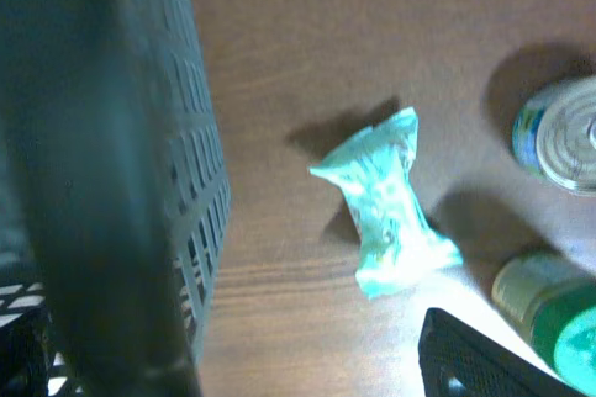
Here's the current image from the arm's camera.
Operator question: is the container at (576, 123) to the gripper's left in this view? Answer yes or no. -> No
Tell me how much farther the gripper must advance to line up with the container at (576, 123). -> About 0.181 m along the axis.
